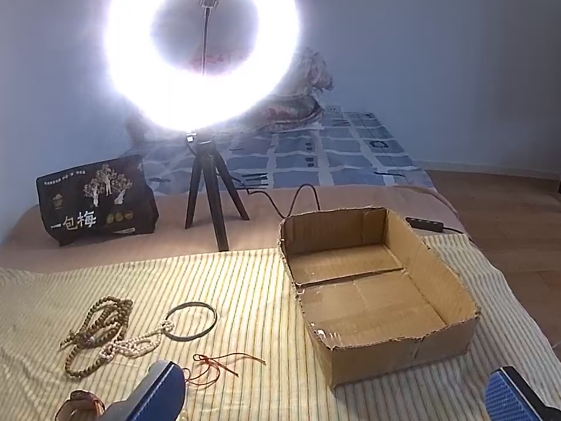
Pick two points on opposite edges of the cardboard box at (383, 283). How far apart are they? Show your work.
Real size ≈ 18.8 cm
Endpoints: (300, 304), (448, 267)
Apparent size = √((448 - 300)² + (304 - 267)²) = 153 px
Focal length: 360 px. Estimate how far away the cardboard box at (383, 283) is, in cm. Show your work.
Depth = focal length × real size / apparent size = 360 × 18.8 / 153 = 44.2 cm
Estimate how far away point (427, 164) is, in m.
1.918
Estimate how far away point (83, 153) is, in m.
0.918
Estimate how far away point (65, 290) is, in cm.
45.9
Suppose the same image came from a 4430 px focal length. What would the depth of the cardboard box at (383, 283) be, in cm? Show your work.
Depth = focal length × real size / apparent size = 4430 × 18.8 / 153 = 544.3 cm
